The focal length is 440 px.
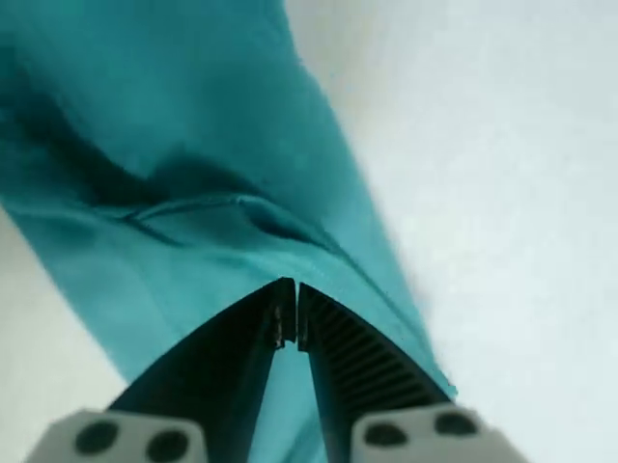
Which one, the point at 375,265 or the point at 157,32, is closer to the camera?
the point at 157,32

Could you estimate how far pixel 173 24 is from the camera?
134 millimetres

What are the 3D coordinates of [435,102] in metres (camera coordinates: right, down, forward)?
(0.047, -0.044, 0.158)

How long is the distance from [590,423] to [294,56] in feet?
0.718

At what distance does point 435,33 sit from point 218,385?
13.2 centimetres

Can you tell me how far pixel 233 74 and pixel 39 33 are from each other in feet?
0.187

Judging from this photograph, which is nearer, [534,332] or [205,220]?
[205,220]

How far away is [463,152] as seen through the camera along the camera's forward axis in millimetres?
165

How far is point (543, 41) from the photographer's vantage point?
15.7 centimetres

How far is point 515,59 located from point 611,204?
7.5cm

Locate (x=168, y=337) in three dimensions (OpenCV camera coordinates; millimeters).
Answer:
(-50, 41, 163)

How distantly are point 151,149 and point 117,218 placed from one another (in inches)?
1.02

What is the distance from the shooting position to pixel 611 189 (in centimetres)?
17.7

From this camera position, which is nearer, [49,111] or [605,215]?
[49,111]

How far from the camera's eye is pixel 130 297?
0.516 ft

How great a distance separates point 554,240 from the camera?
18.0cm

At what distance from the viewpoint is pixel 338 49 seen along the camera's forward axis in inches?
5.87

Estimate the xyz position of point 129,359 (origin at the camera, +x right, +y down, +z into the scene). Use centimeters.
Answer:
(-6.5, 5.0, 16.6)

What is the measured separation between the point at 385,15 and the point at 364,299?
10.2cm

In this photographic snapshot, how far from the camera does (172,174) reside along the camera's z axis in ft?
0.480

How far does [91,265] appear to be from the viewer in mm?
152
